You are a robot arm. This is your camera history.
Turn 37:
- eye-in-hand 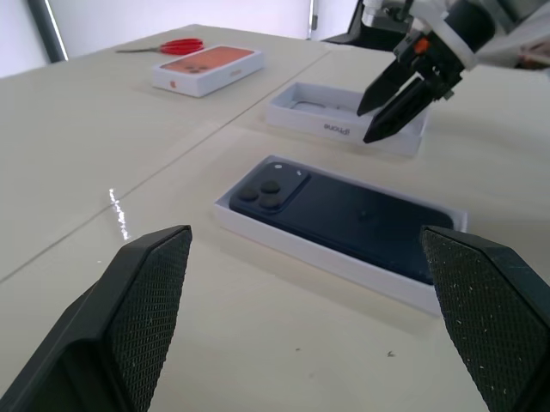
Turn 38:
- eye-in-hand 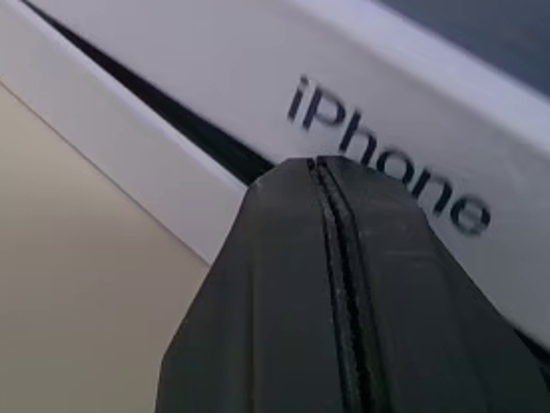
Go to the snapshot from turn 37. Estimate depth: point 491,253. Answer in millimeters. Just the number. 73
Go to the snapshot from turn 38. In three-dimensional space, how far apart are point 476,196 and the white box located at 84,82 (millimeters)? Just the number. 64
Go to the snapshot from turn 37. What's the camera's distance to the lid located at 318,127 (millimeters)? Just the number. 384
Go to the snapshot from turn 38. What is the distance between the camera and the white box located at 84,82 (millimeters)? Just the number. 123
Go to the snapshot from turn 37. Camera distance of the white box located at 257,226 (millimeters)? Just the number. 243
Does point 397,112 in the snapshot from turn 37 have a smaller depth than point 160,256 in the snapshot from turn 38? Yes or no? no
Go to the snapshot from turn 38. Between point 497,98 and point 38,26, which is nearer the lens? point 497,98
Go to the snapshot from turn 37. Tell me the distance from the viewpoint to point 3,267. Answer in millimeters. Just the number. 231
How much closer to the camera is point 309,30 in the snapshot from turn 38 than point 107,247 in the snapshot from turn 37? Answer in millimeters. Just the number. 153
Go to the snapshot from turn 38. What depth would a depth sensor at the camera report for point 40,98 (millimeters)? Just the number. 132
